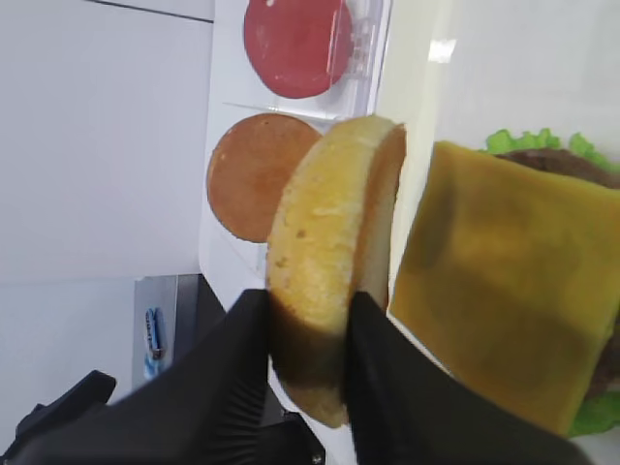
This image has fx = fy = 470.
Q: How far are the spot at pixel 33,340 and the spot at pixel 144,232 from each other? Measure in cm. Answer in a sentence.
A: Measured point to point, the spot at pixel 33,340 and the spot at pixel 144,232 are 66.4 centimetres apart.
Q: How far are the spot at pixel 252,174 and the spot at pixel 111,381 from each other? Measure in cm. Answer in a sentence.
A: Measured point to point, the spot at pixel 252,174 and the spot at pixel 111,381 are 20.9 centimetres apart.
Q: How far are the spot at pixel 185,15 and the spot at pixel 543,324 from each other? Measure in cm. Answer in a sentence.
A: Measured point to point, the spot at pixel 185,15 and the spot at pixel 543,324 are 71.4 centimetres apart.
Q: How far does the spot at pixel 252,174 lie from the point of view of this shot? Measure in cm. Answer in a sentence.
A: The spot at pixel 252,174 sits 32.8 centimetres from the camera.
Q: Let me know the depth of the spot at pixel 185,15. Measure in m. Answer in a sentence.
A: The camera sees the spot at pixel 185,15 at a depth of 0.716 metres.
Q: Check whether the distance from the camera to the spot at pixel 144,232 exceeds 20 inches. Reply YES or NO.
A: YES
